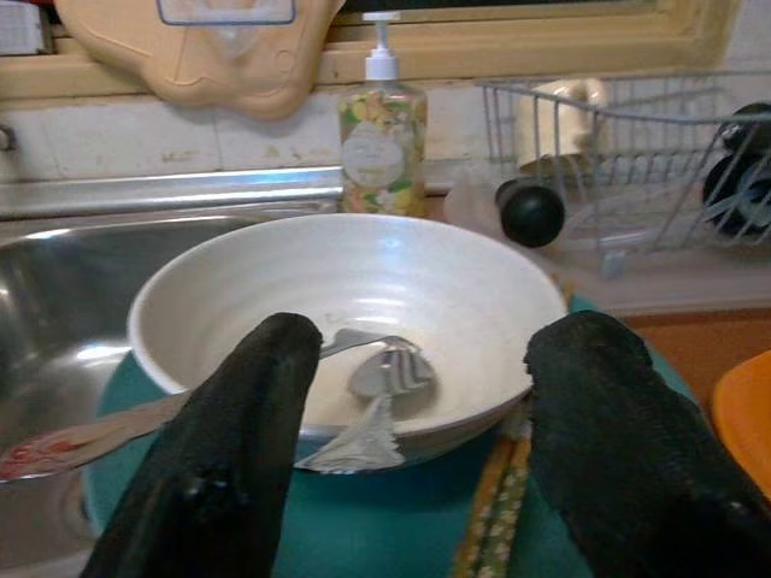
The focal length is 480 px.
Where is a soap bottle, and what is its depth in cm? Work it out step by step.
Location: (383, 111)
Endpoints: (340, 114), (425, 114)
Size in the image = 425 - 340 = 85 px
Real size ≈ 7.7 cm
Distance from the camera = focal length * real size / size in the image = 480 * 7.7 / 85 = 43.5 cm
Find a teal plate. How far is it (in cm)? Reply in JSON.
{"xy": [389, 524], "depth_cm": 16.7}
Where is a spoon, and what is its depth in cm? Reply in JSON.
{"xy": [54, 452], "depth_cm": 10.7}
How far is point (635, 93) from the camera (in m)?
0.545
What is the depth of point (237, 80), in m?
0.503
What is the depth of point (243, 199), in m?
0.535
